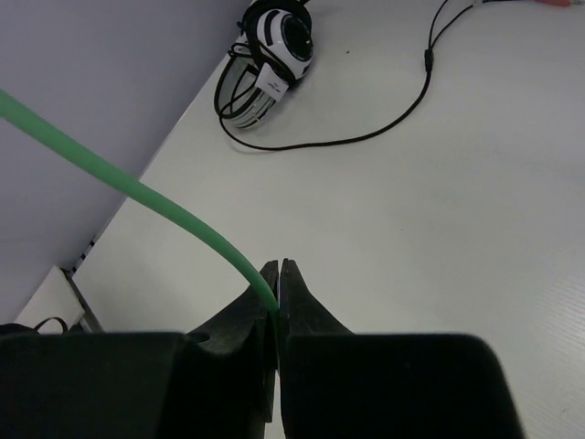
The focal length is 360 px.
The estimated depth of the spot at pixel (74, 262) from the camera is 72.0 centimeters.
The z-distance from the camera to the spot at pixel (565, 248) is 27.3 centimeters.
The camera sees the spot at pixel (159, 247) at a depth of 54.9 centimeters.
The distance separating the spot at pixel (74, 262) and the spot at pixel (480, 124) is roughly 74.6 centimeters.
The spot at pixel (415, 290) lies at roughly 31.9 centimeters from the camera.
